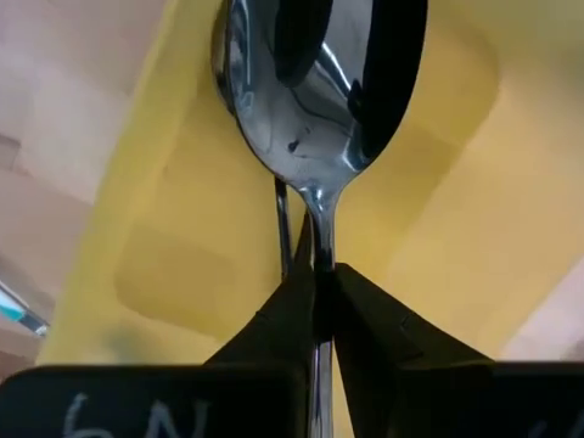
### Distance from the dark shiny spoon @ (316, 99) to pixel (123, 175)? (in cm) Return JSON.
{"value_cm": 9.8}

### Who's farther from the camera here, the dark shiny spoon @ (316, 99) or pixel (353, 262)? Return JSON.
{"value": "pixel (353, 262)"}

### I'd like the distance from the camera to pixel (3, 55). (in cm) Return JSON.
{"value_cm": 13.5}

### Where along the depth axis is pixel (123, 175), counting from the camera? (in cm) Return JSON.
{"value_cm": 15.7}

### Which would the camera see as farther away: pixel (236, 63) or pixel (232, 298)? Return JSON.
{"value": "pixel (232, 298)"}

